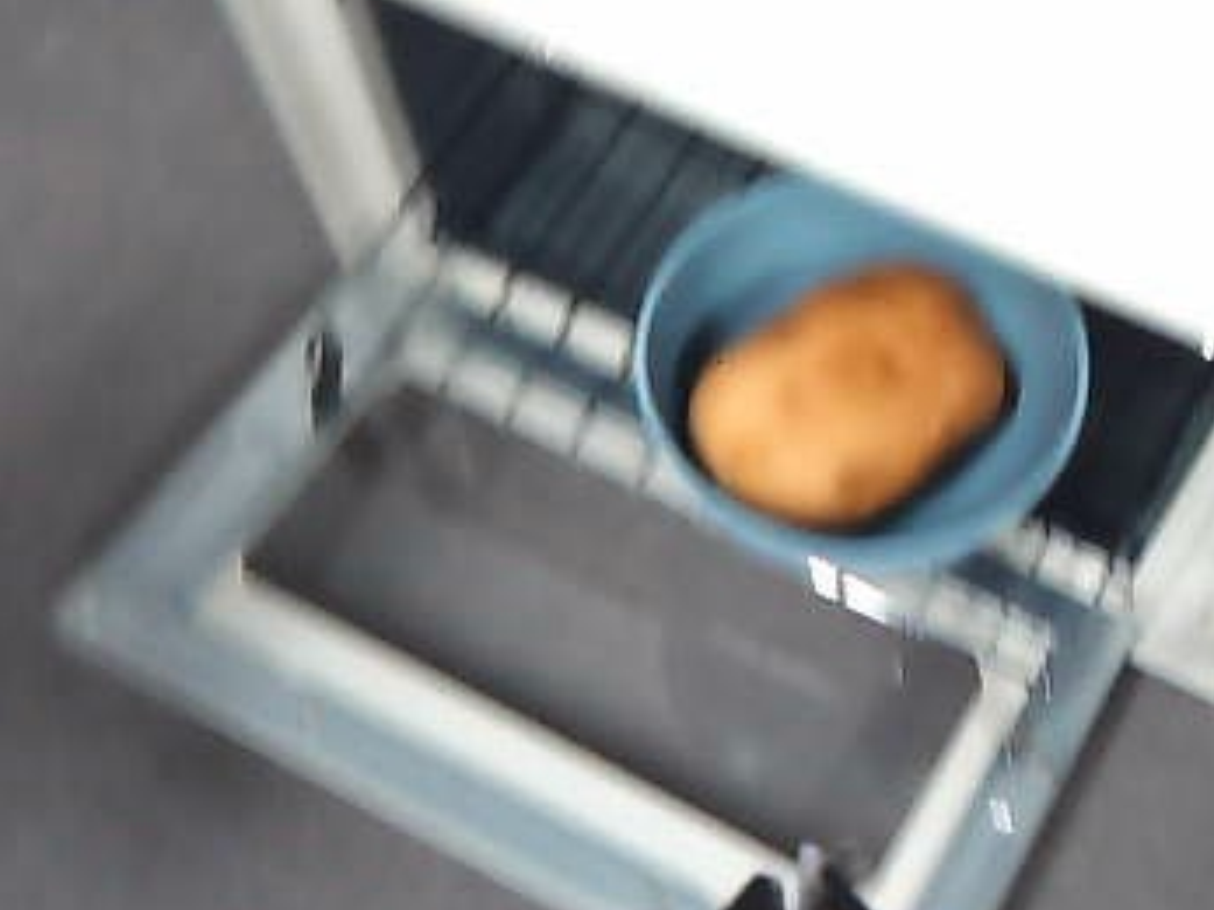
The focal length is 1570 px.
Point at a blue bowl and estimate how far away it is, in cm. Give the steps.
Pixel: (785, 236)
Endpoints: (645, 303), (1052, 481)
Span in the image = sqrt((1052 - 645)**2 + (481 - 303)**2) = 444 px
Physical span ~ 11.7 cm
Distance from the camera = focal length * physical span / span in the image = 1570 * 11.7 / 444 = 41.4 cm
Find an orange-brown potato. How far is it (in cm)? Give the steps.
Pixel: (830, 411)
Endpoints: (722, 486), (979, 315)
Span in the image = sqrt((979 - 722)**2 + (486 - 315)**2) = 309 px
Physical span ~ 8.3 cm
Distance from the camera = focal length * physical span / span in the image = 1570 * 8.3 / 309 = 42.2 cm
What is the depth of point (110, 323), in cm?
56.5
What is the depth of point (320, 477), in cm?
54.6
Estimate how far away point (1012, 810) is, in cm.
46.6
